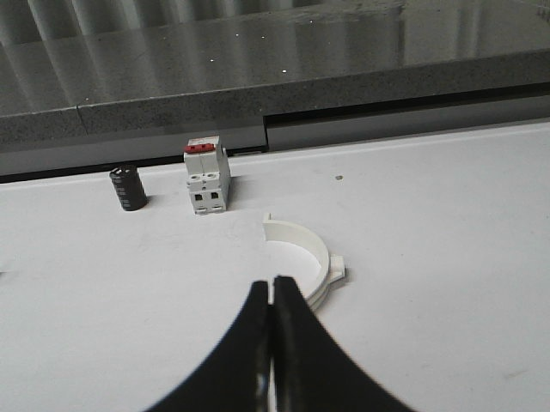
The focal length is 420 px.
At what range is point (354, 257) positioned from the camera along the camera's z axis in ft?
1.224

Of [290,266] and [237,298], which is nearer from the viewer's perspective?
[237,298]

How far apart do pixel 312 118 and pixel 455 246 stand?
0.280 meters

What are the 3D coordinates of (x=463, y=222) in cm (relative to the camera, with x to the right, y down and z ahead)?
(17.7, 2.5, 39.4)

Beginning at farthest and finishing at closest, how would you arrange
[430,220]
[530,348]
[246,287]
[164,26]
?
[164,26] → [430,220] → [246,287] → [530,348]

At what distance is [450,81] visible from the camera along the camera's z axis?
0.518 metres

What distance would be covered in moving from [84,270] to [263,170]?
0.236m

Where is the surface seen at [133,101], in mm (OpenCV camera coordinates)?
(-171, -117, 527)

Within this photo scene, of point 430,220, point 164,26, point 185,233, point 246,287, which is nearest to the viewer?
point 246,287

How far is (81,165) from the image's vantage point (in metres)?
0.589

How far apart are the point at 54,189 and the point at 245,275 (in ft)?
1.093

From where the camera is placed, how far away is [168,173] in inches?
22.02

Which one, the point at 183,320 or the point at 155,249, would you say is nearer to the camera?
the point at 183,320

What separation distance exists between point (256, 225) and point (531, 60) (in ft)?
1.252

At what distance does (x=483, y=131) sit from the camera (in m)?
0.548

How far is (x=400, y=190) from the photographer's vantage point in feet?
1.493

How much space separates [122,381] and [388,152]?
391 millimetres

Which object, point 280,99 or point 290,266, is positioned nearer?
point 290,266

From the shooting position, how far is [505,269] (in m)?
0.337

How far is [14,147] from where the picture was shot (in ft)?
1.861

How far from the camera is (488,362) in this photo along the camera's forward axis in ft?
0.885

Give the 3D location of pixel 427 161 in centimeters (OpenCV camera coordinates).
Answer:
(18.3, -4.0, 49.9)

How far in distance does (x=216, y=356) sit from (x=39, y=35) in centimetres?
127.6
